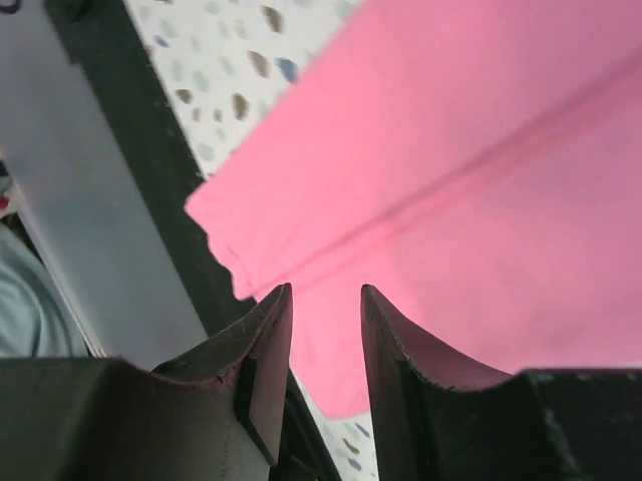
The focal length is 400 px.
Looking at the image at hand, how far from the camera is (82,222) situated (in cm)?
55.5

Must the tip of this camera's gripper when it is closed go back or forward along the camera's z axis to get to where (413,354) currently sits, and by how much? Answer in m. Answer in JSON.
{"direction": "back", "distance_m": 0.066}

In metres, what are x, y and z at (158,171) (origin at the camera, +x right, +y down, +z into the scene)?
(-0.169, -0.075, 0.391)

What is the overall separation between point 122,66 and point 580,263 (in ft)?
1.320

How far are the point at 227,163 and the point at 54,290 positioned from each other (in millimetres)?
681

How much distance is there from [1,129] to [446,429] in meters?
0.807

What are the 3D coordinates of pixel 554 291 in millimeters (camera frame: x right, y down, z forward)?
(120, 24, 208)

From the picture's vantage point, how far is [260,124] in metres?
0.293

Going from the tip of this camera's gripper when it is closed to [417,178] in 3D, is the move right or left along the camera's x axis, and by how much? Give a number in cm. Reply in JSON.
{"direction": "right", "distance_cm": 5.4}

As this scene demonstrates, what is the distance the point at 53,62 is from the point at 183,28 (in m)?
0.238

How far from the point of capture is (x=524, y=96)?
18.5cm

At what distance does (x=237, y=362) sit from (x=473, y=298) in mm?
194

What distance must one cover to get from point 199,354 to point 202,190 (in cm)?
30.3

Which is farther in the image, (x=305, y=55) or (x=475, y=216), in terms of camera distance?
(x=305, y=55)

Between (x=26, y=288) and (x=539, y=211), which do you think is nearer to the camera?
(x=539, y=211)

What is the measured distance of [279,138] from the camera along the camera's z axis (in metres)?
0.287

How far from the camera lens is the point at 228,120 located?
31.2cm

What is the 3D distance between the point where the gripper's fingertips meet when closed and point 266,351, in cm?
6.2

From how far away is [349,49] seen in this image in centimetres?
22.9

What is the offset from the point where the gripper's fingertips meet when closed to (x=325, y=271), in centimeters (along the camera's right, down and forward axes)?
(-0.1, 0.1, 15.8)

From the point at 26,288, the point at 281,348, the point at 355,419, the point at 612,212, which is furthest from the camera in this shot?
the point at 26,288

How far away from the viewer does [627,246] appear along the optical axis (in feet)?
0.594

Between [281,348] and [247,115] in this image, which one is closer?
[281,348]

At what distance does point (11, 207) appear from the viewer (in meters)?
0.732

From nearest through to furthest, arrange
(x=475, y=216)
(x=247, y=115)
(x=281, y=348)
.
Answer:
(x=281, y=348) < (x=475, y=216) < (x=247, y=115)

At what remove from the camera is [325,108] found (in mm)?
254

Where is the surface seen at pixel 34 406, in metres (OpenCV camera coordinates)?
(-0.024, 0.013, 0.032)
